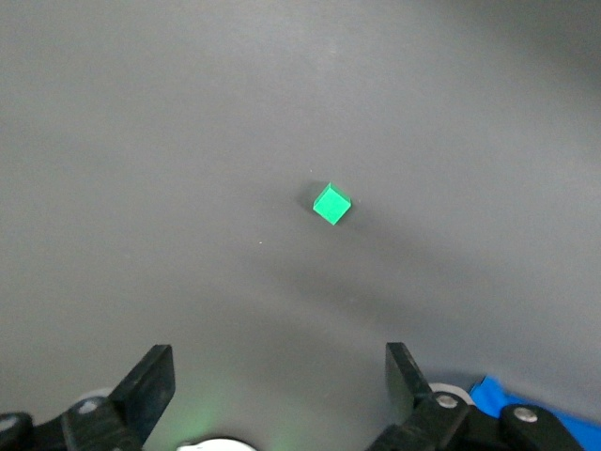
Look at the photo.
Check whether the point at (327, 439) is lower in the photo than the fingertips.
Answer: yes
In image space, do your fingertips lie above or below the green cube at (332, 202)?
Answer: below
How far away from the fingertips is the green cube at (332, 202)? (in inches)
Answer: 12.7
